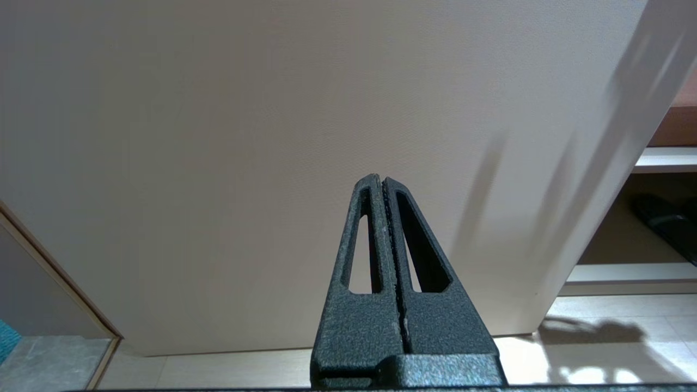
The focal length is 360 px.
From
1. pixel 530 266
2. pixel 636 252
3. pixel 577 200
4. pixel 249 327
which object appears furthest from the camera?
pixel 636 252

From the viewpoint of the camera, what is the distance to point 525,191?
54.2 cm

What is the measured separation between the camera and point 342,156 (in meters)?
0.488

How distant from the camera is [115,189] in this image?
51.0 cm

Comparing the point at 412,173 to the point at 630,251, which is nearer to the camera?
the point at 412,173

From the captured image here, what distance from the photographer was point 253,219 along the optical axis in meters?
0.557

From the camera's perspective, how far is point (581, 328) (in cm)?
84.7

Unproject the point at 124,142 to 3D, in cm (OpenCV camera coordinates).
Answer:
(-29.3, -7.7, 46.3)

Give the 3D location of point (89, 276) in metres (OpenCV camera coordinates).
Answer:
(-0.464, 0.134, 0.631)

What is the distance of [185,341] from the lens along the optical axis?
781 mm

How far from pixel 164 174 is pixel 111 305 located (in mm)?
370

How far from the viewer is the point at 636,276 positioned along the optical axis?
88.5 cm

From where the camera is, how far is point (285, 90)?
42.6cm

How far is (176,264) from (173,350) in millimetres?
313

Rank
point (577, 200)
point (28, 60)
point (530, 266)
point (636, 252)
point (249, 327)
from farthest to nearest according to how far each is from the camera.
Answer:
point (636, 252) > point (249, 327) > point (530, 266) > point (577, 200) > point (28, 60)

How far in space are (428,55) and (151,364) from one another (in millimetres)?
868

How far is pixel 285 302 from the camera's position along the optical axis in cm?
69.9

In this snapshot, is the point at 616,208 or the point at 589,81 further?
the point at 616,208

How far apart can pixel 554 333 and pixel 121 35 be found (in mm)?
994

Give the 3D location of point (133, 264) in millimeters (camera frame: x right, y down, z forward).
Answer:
(-373, 109, 613)

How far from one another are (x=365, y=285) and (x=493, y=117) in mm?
355

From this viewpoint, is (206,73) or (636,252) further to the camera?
(636,252)

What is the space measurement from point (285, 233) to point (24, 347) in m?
0.788
